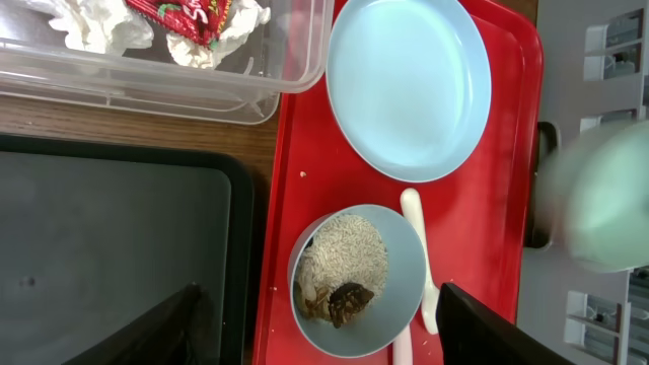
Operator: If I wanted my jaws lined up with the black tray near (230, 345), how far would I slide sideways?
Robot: 72 millimeters to the left, more or less.
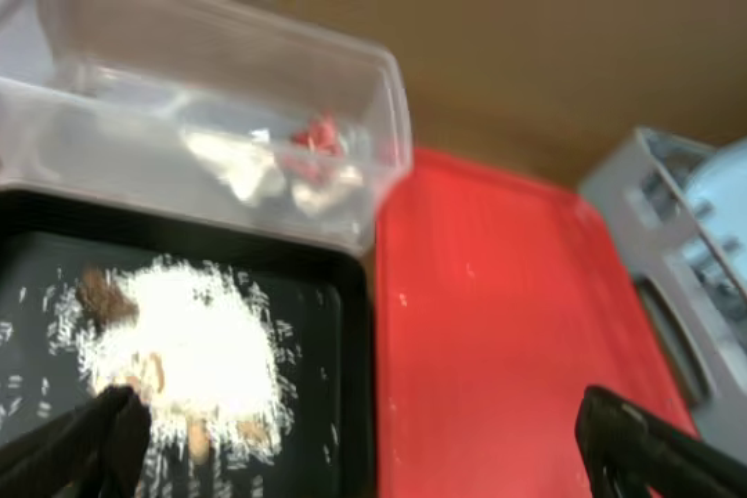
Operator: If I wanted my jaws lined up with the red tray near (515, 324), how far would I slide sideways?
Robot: 141 millimeters to the right, more or less.
